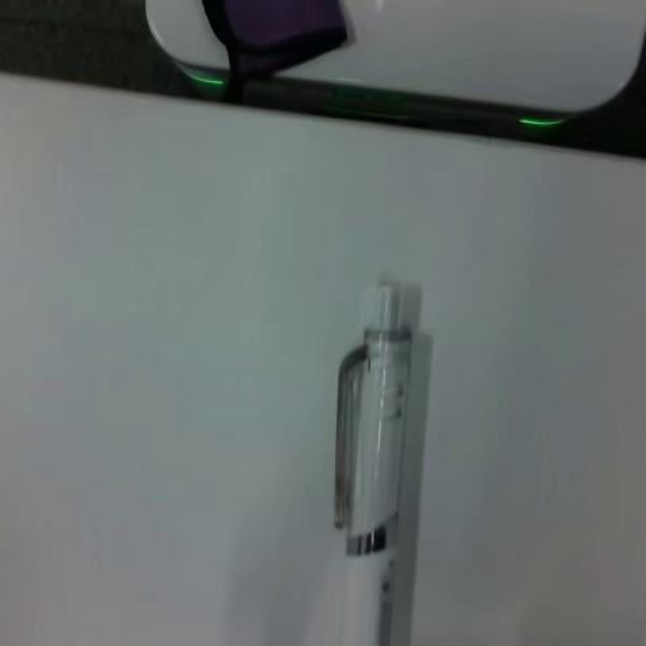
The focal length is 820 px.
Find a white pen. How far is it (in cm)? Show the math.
Pixel: (374, 370)
Edge pixels: (337, 462), (400, 466)
Span in the image = √((400 − 337)² + (466 − 462)²) = 63 px
Real span ≈ 1.5 cm
Distance = focal length × real span ÷ span in the image = 820 × 1.5 ÷ 63 = 19.5 cm
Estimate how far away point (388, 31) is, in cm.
70.8
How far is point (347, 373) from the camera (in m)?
0.20
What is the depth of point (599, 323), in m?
0.19
